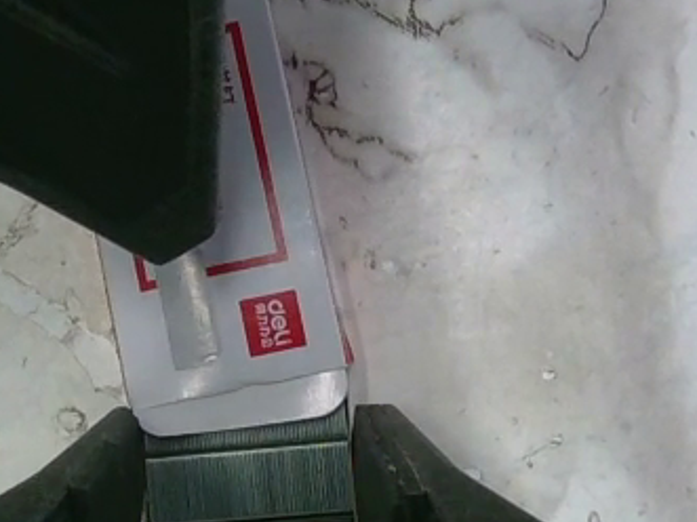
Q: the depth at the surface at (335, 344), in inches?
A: 5.6 in
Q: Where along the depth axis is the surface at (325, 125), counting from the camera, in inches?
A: 6.2 in
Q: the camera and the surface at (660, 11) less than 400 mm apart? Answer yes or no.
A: Yes
